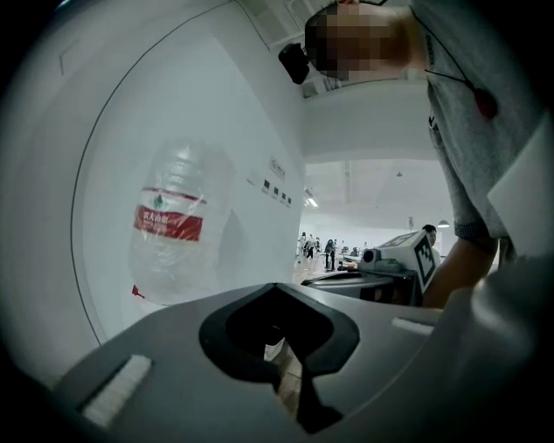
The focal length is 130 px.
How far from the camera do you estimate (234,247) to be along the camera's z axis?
715 mm

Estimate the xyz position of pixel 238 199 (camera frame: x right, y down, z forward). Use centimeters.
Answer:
(-21.6, -12.2, 71.2)

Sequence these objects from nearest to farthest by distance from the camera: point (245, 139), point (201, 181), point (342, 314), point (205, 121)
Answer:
point (342, 314) < point (201, 181) < point (205, 121) < point (245, 139)

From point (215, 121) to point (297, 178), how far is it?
1.01 meters

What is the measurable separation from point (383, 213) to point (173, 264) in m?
5.88

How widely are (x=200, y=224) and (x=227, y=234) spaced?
387 millimetres

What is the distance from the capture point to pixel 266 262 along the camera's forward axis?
995mm

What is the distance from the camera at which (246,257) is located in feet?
2.65

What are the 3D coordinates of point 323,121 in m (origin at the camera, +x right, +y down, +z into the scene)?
(0.622, -1.328, 1.456)

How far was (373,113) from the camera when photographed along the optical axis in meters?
1.15

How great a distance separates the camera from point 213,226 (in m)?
0.34

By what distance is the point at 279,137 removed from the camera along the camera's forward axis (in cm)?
101.0

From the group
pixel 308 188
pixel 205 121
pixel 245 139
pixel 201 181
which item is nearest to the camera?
pixel 201 181

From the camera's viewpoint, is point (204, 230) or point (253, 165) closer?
point (204, 230)

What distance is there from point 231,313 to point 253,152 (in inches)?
34.33

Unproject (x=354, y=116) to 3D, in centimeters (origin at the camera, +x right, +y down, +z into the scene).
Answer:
(98.2, -133.3, 126.9)

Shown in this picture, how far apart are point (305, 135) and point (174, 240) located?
180.4cm

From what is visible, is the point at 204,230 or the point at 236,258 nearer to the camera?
the point at 204,230

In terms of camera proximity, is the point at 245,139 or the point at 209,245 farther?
the point at 245,139

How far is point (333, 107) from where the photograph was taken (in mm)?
1418

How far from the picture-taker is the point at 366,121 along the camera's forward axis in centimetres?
119.2

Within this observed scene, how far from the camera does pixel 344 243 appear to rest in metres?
4.98

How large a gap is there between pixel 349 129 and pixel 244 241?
5.632ft
